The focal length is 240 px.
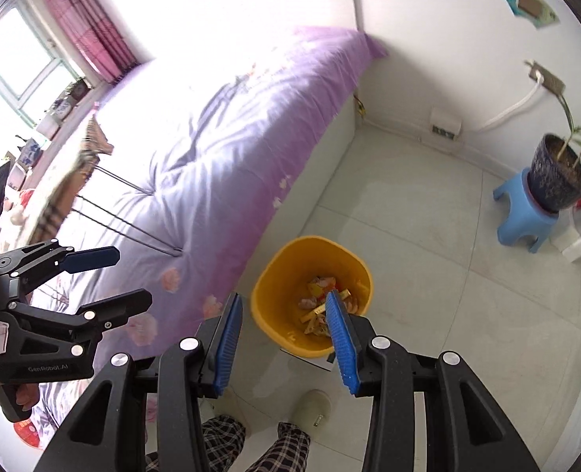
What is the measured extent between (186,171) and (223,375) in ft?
1.75

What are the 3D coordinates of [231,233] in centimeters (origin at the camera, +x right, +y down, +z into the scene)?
(-11.4, -0.5, 46.6)

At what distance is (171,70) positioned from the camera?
0.97m

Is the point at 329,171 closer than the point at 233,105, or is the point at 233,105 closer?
the point at 233,105

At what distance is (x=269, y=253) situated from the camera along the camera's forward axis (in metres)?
0.76

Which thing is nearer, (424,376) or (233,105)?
(424,376)

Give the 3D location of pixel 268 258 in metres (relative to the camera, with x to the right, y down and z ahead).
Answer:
(-0.071, 0.071, 0.772)

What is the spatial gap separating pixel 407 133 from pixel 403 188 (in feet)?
1.05

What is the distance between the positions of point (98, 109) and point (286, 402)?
211.2 centimetres

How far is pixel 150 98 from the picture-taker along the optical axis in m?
0.87

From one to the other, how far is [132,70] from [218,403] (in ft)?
7.44

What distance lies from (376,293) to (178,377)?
0.79m

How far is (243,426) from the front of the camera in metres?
0.63

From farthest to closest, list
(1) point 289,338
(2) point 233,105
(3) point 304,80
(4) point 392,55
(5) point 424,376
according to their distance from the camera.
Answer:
1. (4) point 392,55
2. (2) point 233,105
3. (3) point 304,80
4. (1) point 289,338
5. (5) point 424,376

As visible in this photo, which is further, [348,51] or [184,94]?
[184,94]

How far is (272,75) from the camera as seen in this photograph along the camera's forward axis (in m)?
0.60

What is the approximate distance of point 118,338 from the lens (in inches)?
14.42

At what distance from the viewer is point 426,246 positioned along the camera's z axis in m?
0.79

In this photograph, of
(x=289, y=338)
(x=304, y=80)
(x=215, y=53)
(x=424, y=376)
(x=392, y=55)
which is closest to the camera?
(x=424, y=376)

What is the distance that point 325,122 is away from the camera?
61.3cm

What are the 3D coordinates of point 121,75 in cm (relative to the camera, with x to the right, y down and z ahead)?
(-133.5, -128.2, 125.1)

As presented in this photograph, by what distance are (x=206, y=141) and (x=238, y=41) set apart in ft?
2.30

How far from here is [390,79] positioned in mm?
784
